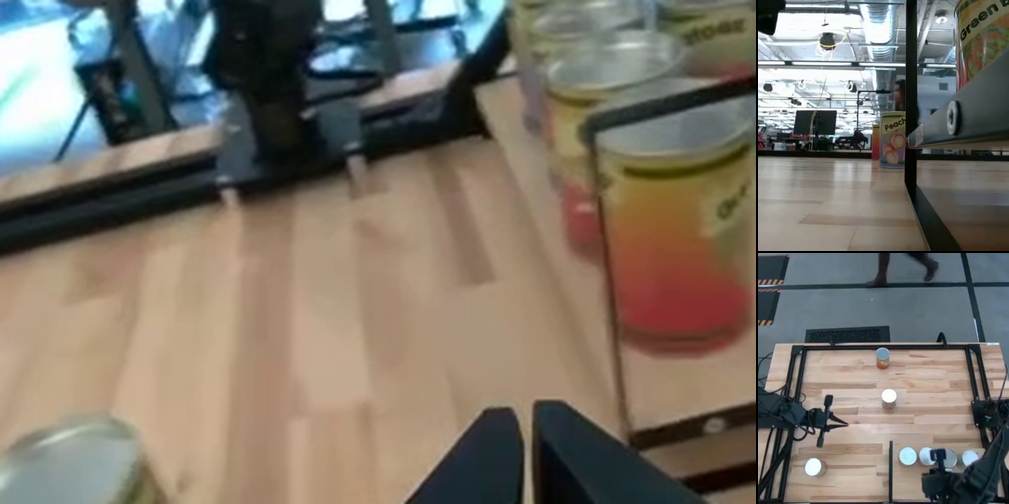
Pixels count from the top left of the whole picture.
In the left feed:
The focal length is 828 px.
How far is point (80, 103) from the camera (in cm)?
353.1
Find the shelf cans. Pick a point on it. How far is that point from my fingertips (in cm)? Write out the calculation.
Where the fingertips would meet: pixel (520, 440), depth ≈ 11.0 cm
Shelf cans: pixel (678, 212), depth ≈ 31.4 cm
Forward = object depth − fingertip depth = 31.4 − 11.0 = 20.4 cm
Right of the fingertips ≈ 7.9 cm
Down from the fingertips ≈ -5.1 cm
Distance = √(forward² + right² + down²) = √(20.4² + 7.9² + (-5.1)²) = 22.5 cm
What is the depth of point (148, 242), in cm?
65.0
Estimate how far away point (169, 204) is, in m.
0.69
